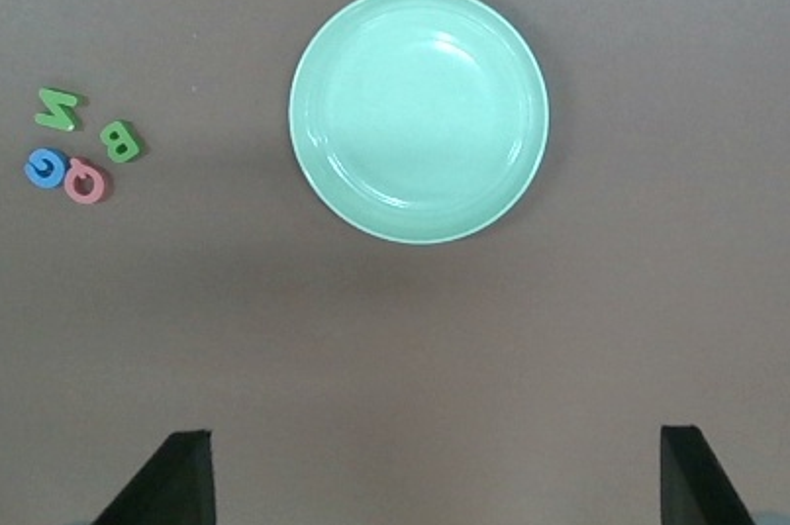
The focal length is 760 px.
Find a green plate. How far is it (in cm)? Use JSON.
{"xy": [420, 114], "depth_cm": 60.1}
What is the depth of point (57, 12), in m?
0.60
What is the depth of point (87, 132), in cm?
61.2
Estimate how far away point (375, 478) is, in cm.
65.7
